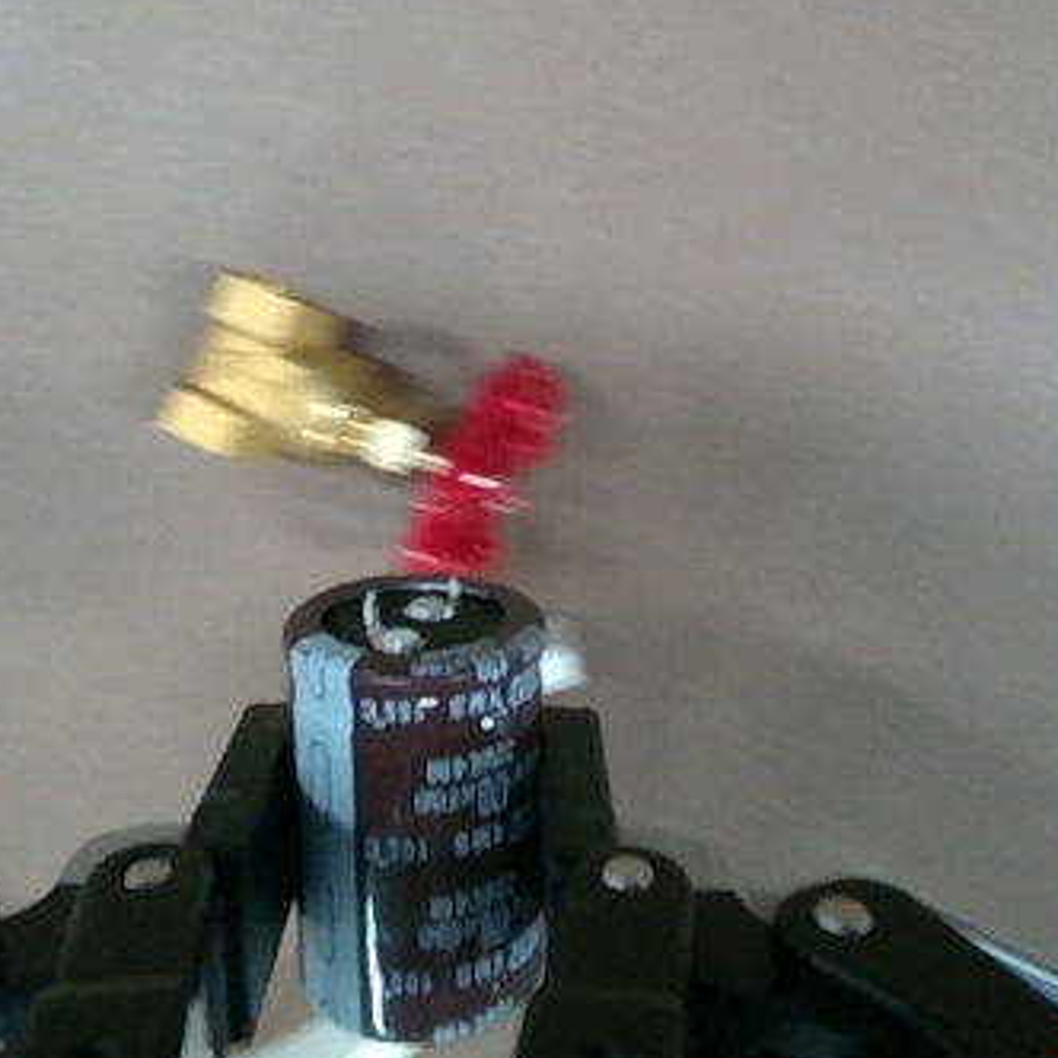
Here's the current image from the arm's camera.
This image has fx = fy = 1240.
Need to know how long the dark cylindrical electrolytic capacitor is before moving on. approx. 5.2 cm
